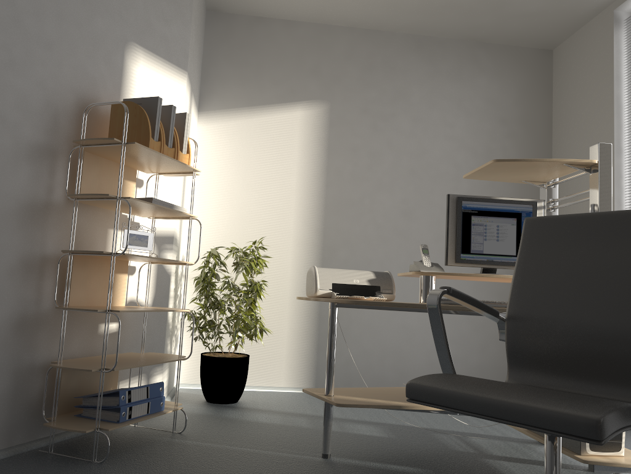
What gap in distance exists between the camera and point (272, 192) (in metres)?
4.35

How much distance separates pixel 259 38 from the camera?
14.7ft

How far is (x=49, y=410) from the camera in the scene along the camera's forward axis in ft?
8.31

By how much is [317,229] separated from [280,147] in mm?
725

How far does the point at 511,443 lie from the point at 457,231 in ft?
3.97

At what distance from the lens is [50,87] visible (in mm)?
2513

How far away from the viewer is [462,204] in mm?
2851

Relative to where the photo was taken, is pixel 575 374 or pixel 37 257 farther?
pixel 37 257

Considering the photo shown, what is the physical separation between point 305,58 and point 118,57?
1.91 metres

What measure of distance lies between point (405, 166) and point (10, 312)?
123 inches

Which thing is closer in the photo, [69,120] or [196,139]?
[69,120]

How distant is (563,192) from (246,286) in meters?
2.70

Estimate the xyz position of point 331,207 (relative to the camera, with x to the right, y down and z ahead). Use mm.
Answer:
(132, -236, 4406)

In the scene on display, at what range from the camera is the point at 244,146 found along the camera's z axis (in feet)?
14.3

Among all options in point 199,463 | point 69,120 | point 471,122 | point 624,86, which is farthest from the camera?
point 471,122

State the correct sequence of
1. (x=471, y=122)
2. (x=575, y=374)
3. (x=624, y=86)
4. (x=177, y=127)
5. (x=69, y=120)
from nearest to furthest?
(x=575, y=374) → (x=69, y=120) → (x=177, y=127) → (x=624, y=86) → (x=471, y=122)

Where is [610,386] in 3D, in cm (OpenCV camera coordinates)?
(82, 41, 152)

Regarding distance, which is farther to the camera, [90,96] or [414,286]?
[414,286]

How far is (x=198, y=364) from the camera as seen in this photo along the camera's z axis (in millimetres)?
4153

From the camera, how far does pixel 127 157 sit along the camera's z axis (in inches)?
106

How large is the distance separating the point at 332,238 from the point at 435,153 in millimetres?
1133

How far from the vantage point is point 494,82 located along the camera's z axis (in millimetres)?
4693

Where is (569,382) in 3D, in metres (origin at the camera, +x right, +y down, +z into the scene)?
(0.74, 0.42, 1.60)
